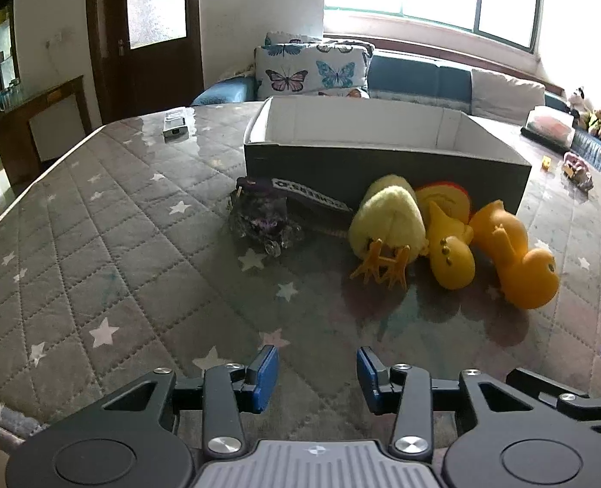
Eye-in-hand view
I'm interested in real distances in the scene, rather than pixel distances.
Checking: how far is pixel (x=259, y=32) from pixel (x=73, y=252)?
77.1 inches
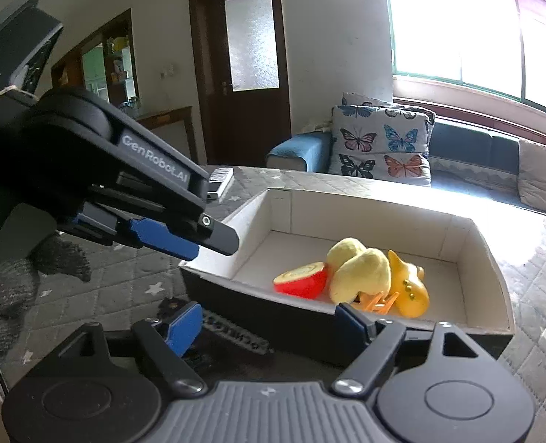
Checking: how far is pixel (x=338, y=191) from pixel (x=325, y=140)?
45.7 inches
